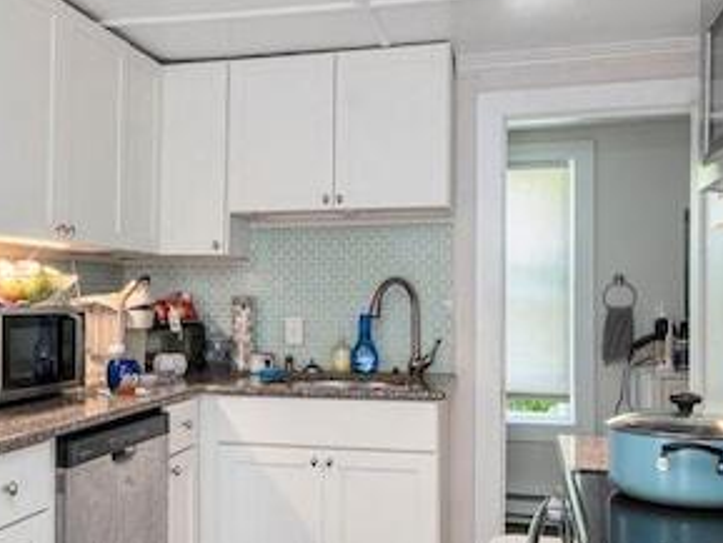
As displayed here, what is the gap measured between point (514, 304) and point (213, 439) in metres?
2.51

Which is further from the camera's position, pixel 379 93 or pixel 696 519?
pixel 379 93

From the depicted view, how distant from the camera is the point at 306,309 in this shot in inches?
139

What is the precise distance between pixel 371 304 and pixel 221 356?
69 cm

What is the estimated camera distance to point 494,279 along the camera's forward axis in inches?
132

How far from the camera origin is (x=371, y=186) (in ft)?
10.3

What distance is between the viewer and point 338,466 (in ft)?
9.36

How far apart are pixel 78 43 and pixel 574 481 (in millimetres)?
2046

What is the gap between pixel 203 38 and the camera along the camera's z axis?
10.00 feet

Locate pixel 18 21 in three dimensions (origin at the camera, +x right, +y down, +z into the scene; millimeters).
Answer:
(-996, -725, 2324)

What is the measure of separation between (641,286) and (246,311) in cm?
239

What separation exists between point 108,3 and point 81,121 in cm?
39

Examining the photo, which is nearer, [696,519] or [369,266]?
[696,519]

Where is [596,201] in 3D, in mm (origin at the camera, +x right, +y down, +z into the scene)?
(1291, -387, 4818)

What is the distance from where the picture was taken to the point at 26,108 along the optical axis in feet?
7.71

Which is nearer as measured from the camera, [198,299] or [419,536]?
[419,536]

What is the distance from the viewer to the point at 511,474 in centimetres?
481

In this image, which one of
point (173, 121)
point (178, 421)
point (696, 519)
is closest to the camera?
point (696, 519)

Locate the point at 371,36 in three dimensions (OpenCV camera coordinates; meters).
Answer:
(0.03, -0.85, 3.04)

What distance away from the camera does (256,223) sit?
3.55m

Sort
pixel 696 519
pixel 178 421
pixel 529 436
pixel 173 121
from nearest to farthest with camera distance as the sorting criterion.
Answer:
pixel 696 519, pixel 178 421, pixel 173 121, pixel 529 436

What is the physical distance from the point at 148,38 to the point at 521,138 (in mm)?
2511

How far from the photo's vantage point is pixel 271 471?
9.46 ft
